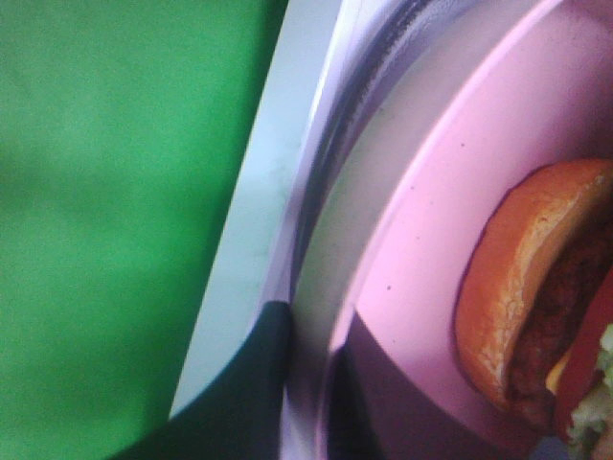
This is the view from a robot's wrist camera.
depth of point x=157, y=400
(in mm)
185 mm
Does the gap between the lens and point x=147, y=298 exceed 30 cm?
No
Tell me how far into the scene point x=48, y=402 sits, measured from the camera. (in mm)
157 mm
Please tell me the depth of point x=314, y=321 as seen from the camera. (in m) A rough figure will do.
0.10 m
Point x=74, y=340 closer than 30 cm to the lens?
Yes
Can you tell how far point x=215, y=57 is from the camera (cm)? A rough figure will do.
17 cm
